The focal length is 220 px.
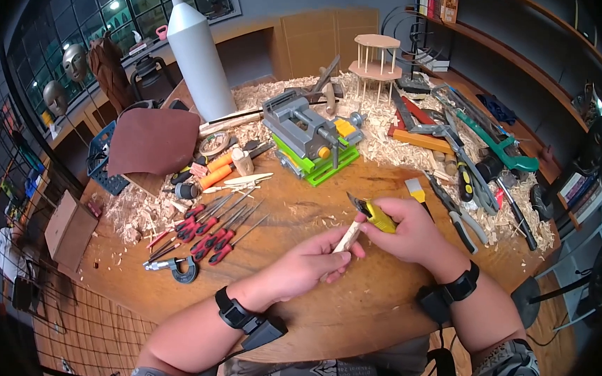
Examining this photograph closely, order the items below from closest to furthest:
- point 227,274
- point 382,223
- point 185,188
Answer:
point 382,223 < point 227,274 < point 185,188

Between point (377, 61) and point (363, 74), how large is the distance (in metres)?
0.12

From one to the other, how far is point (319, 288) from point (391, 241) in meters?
0.14

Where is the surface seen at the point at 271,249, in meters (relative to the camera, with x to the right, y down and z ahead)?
(-0.051, 0.109, 0.366)

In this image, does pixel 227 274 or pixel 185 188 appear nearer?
pixel 227 274

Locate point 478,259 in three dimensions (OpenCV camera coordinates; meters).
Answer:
(0.319, 0.133, 0.277)

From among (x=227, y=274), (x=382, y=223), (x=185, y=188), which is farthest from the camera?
(x=185, y=188)

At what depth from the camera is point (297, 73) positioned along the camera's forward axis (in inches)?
70.97

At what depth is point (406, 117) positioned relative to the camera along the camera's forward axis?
0.48 meters

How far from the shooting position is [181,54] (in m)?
0.40

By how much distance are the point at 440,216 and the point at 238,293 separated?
0.38 meters

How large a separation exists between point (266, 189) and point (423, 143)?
36.8 cm

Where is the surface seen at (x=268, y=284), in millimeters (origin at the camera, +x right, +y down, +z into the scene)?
(-40, 118, 245)

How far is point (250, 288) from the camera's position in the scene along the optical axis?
0.25 meters

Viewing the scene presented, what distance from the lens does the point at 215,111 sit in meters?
0.54

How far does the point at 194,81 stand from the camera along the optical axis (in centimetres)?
45.9

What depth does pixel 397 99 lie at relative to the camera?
0.55 m

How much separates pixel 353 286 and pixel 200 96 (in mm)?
562

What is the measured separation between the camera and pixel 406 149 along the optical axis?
0.46 metres

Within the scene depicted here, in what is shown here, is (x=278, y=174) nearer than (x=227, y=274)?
No

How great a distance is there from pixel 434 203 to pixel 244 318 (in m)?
0.39

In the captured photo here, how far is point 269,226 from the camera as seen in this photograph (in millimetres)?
394
